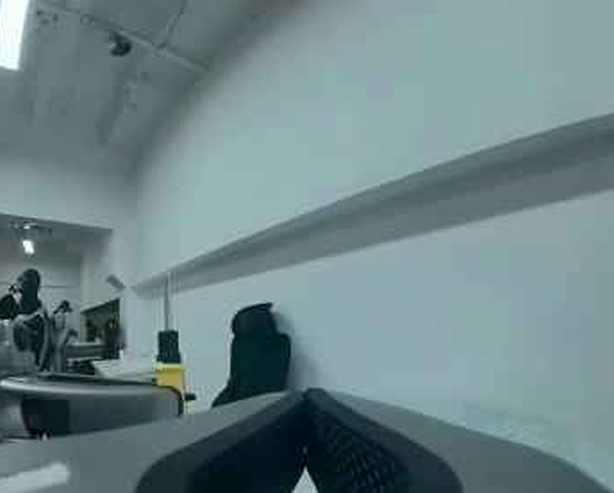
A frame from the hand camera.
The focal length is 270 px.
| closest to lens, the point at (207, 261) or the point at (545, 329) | point at (545, 329) |
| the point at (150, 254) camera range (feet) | 7.1 |
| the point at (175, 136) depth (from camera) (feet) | 6.9 |
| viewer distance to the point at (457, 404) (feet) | 2.3 |
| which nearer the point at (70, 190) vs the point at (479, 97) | point at (479, 97) |
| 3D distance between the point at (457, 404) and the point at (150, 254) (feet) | 7.8 |
